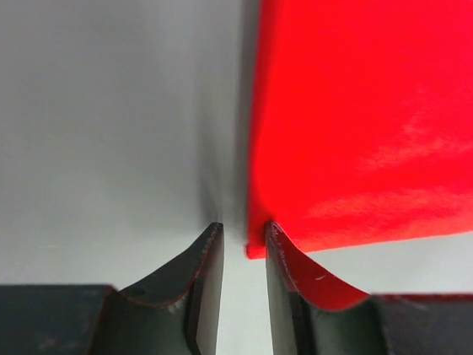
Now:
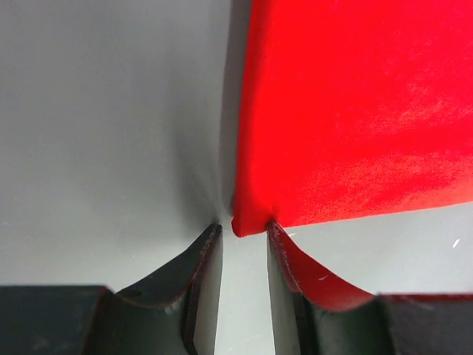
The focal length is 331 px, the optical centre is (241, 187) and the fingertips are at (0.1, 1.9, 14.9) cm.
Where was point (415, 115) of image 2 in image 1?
[415, 152]
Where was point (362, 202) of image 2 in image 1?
[370, 230]
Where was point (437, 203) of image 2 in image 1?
[445, 231]
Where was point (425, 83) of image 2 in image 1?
[422, 122]
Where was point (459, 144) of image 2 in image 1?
[462, 177]
